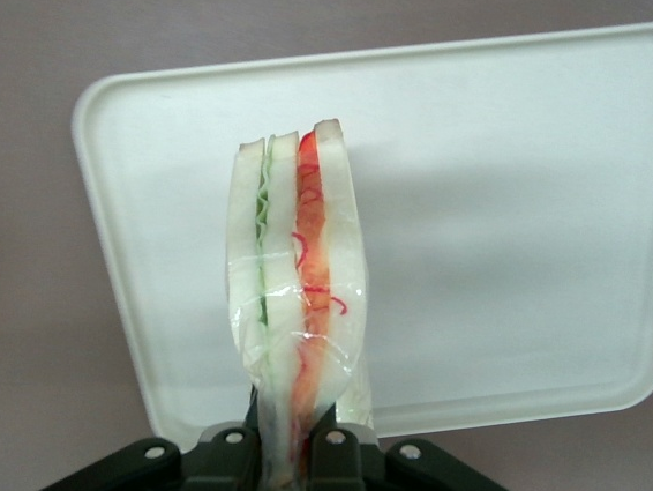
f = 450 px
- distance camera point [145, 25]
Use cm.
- approximately 25.8 cm
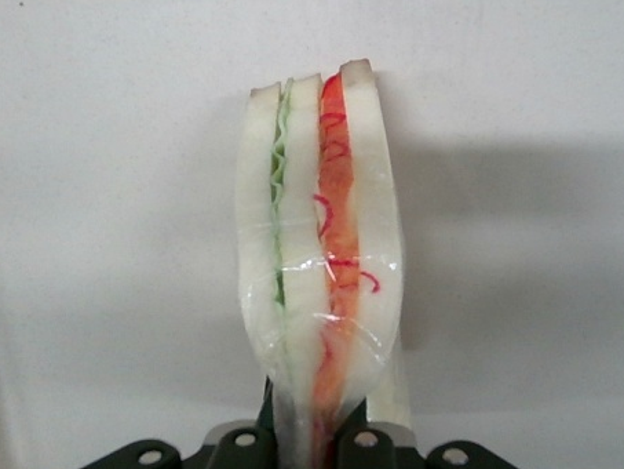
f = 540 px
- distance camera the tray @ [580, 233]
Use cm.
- approximately 21.7 cm
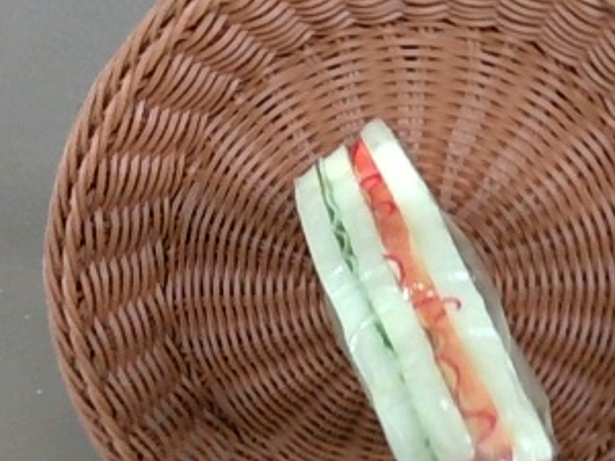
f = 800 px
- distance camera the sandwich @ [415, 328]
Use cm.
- approximately 26.8 cm
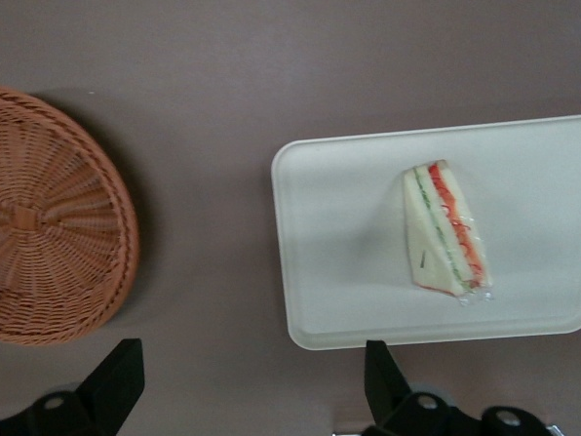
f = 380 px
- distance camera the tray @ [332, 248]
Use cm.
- approximately 45.2 cm
